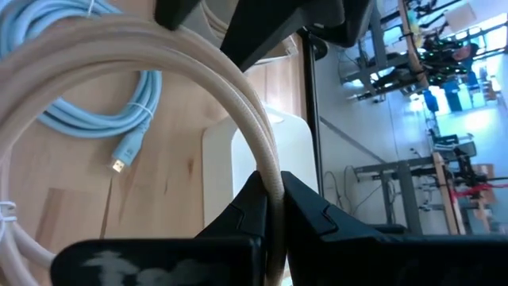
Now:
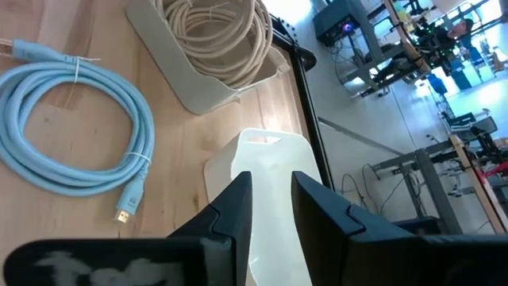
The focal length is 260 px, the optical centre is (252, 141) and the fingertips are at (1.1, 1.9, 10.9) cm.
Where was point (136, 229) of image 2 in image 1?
[129, 180]
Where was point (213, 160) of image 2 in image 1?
[213, 128]
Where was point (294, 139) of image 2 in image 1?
[296, 122]
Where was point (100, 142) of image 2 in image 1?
[104, 86]
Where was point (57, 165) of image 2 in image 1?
[59, 100]
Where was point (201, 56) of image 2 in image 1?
[219, 19]
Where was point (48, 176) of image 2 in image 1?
[48, 110]
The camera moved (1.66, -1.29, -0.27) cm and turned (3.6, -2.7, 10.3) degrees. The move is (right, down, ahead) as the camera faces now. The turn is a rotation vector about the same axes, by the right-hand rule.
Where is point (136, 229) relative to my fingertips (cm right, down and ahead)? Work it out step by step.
In image 1: (129, 180)
Lens distortion: small
With the camera's turn undone = (129, 180) rotated by (-3.6, 2.7, -10.3) degrees = (152, 216)
Disparity in x = 152 - 136 = 16 px
Pixels from centre = 152 - 252 = -100 px
Depth = (focal length × move right - pixels from centre × move ahead) / disparity = (260 × 1.66 - (-100) × (-0.27)) / 16 = (431.6 - 27) / 16 = 404.6 / 16 = 25.3 cm
Right of the camera = (x - centre x) × depth / focal length = (136 - 252) × 25.3 / 260 = -11.3 cm
Down from the camera = (y - centre y) × depth / focal length = (229 - 141) × 25.3 / 260 = 8.6 cm
From the fingertips = (right, down, depth) - fingertips = (-11.3, 8.6, 25.3) - (1.1, 1.9, 10.9) = (-12.4, 6.7, 14.4) cm
Between the fingers? no
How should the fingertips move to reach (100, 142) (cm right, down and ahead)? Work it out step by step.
In image 1: (104, 86)
Lens distortion: small
With the camera's turn undone = (104, 86) rotated by (-3.6, 2.7, -10.3) degrees = (115, 129)
Disparity in x = 115 - 100 = 15 px
Pixels from centre = 115 - 252 = -137 px
Depth = (focal length × move right - pixels from centre × move ahead) / disparity = (260 × 1.66 - (-137) × (-0.27)) / 15 = (431.6 - 36.99) / 15 = 394.61 / 15 = 26.3 cm
Right of the camera = (x - centre x) × depth / focal length = (100 - 252) × 26.3 / 260 = -15.4 cm
Down from the camera = (y - centre y) × depth / focal length = (142 - 141) × 26.3 / 260 = 0.1 cm
From the fingertips = (right, down, depth) - fingertips = (-15.4, 0.1, 26.3) - (1.1, 1.9, 10.9) = (-16.5, -1.8, 15.4) cm
Between the fingers? no
